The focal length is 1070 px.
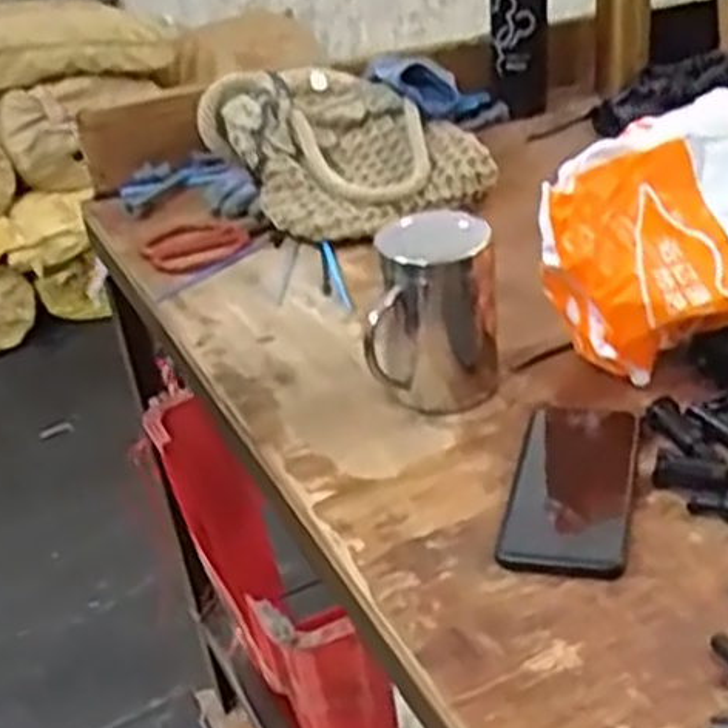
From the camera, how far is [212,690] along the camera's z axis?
1.455m

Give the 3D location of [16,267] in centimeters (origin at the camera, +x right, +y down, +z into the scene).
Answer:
(-69.0, -18.8, 223.9)

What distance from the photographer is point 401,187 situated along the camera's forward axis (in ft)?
3.352

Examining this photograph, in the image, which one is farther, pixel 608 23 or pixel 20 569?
pixel 20 569

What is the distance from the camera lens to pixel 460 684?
53.5cm

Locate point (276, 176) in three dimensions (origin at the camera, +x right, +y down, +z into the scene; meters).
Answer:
(-0.077, -0.168, 0.999)

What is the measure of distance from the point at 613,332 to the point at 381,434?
17.1 cm

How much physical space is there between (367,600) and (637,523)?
0.553 ft

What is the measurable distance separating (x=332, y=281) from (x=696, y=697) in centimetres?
50.7

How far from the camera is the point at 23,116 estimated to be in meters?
2.122

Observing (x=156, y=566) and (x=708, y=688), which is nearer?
(x=708, y=688)

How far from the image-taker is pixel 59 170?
224.1cm

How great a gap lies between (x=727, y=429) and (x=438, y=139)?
0.459 meters

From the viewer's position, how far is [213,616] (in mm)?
1370

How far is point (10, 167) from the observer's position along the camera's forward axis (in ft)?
7.073

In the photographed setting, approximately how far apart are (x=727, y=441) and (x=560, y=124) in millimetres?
587

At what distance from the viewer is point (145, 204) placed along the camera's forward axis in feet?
3.540

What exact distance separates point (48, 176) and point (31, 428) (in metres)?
0.509

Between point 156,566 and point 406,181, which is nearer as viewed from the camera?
point 406,181

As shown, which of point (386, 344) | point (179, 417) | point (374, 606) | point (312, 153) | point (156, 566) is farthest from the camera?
point (156, 566)

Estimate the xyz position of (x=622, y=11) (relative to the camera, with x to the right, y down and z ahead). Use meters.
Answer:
(0.286, -0.388, 1.201)

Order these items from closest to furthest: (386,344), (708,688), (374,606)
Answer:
(708,688), (374,606), (386,344)

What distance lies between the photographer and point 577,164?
0.690 meters
